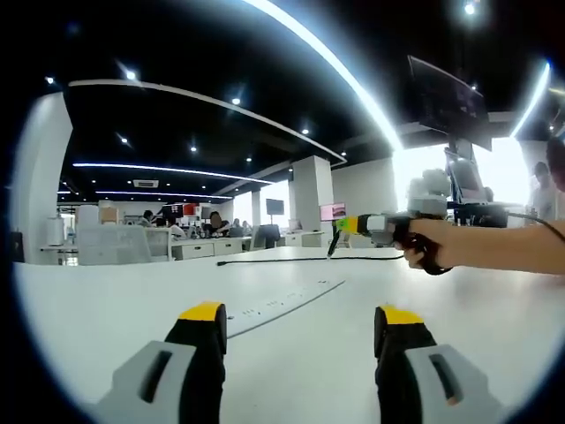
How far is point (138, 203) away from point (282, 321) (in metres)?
7.02

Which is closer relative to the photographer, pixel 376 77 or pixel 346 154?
pixel 376 77

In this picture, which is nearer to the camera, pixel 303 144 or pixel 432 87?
pixel 432 87

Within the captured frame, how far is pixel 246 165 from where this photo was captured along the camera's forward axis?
5170 mm

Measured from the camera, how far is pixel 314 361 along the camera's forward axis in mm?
125

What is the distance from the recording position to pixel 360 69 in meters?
1.84

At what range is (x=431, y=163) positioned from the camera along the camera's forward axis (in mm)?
3547

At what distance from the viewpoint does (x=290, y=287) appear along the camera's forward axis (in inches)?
13.24

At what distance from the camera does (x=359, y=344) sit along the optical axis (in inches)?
5.58

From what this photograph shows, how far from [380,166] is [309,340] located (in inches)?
208.45

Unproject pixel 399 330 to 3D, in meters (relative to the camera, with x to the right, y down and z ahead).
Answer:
(0.054, 0.060, 0.075)

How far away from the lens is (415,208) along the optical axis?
0.756 feet

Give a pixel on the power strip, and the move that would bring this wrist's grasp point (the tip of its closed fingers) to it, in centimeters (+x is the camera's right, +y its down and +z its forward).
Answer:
(287, 300), offset (-1.3, 7.9, 14.6)

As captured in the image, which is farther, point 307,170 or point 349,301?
point 307,170

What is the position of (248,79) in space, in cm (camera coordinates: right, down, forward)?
(-67.6, -190.8, 201.5)

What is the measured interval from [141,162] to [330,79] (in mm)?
4897

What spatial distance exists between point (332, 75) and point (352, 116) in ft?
3.77

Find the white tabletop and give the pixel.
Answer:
(106, 309)

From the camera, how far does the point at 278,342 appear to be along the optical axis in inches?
6.25
